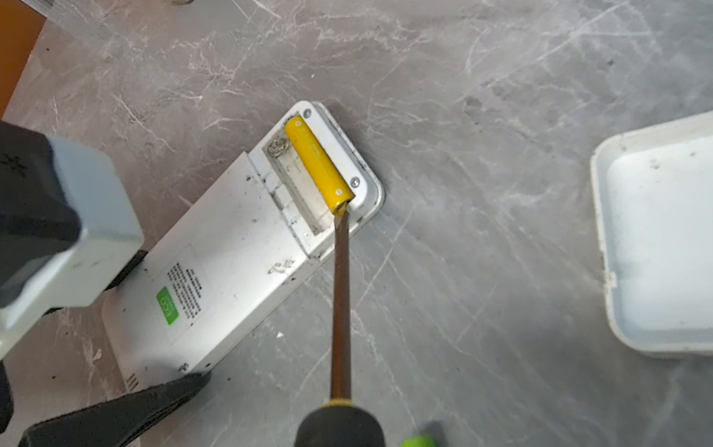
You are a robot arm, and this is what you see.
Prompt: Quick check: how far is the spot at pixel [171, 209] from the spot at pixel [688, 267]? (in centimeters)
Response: 25.1 centimeters

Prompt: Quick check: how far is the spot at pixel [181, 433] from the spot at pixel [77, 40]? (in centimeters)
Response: 48.3 centimeters

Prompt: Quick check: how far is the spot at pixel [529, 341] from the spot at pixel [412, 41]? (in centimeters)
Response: 13.1 centimeters

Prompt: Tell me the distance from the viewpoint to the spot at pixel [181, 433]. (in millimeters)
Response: 227 millimeters

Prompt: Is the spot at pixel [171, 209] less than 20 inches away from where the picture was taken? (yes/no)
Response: Yes

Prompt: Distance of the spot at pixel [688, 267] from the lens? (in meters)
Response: 0.137 meters

